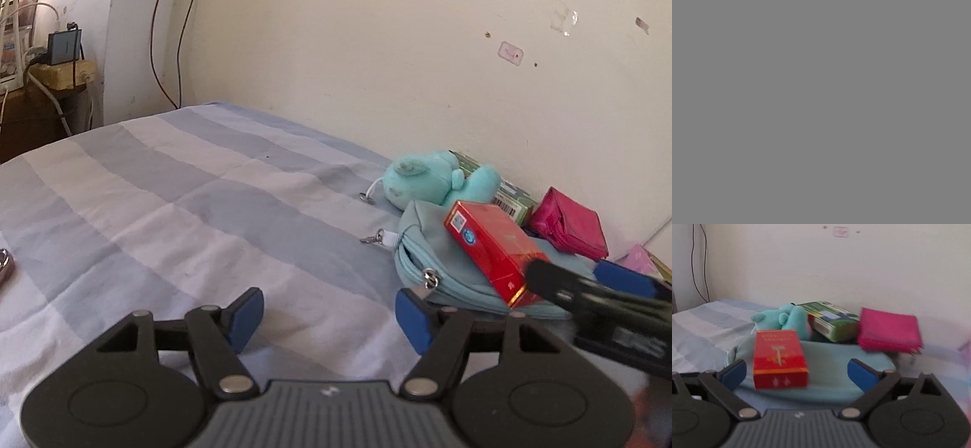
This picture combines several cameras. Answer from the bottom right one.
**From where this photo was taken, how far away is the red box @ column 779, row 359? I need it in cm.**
approx. 18.4 cm

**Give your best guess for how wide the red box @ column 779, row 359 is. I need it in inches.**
approx. 2.2 in

